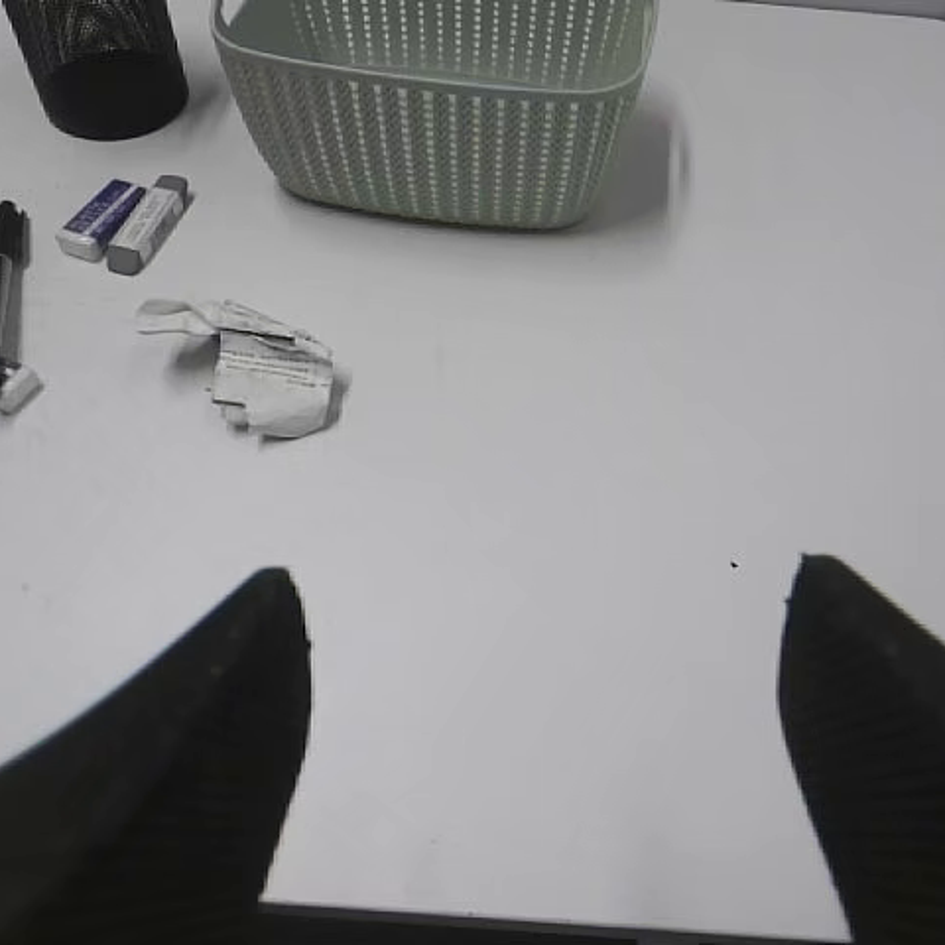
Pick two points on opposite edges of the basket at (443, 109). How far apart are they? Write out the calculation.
True span ≈ 18.4 cm
Edge pixels: (243, 116), (630, 116)
Apparent span = 630 - 243 = 387 px
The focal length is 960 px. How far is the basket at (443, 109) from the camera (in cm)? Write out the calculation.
Distance = focal length · true span / apparent span = 960 · 18.4 / 387 = 45.6 cm
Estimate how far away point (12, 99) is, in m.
0.54
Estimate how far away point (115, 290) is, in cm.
46.0
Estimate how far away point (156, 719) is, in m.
0.08
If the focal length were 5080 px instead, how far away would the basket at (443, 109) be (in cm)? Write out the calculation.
Distance = focal length · true span / apparent span = 5080 · 18.4 / 387 = 241.5 cm
